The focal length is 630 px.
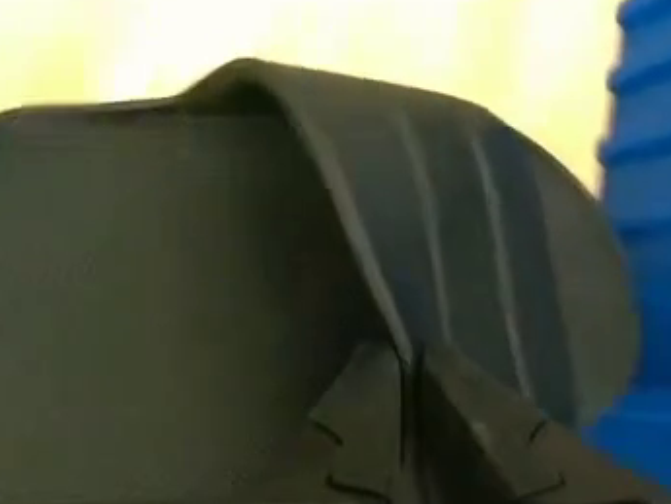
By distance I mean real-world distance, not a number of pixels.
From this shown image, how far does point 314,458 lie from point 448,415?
0.023 meters

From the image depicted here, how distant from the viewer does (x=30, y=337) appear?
0.449 feet

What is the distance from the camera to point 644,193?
8.27 inches

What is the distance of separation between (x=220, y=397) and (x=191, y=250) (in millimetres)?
35

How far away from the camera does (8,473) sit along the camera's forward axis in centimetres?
13.2

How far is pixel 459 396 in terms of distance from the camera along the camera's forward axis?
0.081 m

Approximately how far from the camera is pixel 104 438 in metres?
0.139

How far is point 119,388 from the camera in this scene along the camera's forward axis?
141 millimetres

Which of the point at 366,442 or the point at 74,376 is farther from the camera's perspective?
the point at 74,376

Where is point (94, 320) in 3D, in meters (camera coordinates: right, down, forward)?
(-0.053, 0.015, 0.142)

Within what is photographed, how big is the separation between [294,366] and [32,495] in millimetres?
61

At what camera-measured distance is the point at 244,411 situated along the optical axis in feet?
0.486

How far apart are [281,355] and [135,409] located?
0.114 feet

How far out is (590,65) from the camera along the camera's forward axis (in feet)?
0.812

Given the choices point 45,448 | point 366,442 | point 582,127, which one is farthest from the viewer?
point 582,127

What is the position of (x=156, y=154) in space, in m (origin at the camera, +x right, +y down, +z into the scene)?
(-0.042, -0.023, 0.153)

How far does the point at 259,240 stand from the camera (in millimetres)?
156

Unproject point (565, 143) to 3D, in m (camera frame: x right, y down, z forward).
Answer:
(0.087, -0.041, 0.236)

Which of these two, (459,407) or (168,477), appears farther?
(168,477)

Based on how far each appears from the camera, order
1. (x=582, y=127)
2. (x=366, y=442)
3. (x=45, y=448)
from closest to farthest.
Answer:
(x=366, y=442) → (x=45, y=448) → (x=582, y=127)

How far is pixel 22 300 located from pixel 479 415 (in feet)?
0.344

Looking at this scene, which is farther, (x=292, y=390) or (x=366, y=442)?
(x=292, y=390)
